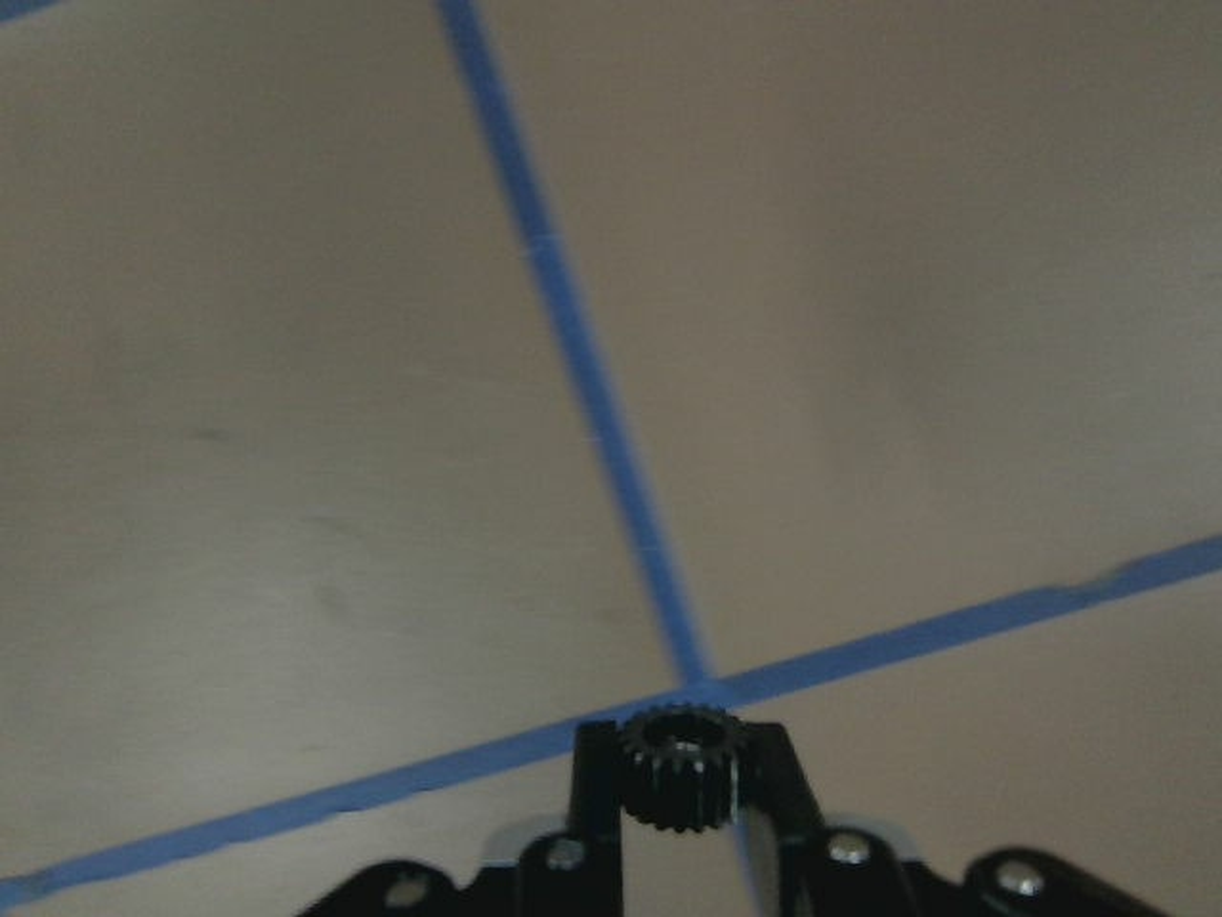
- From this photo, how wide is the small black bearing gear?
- 1.9 cm
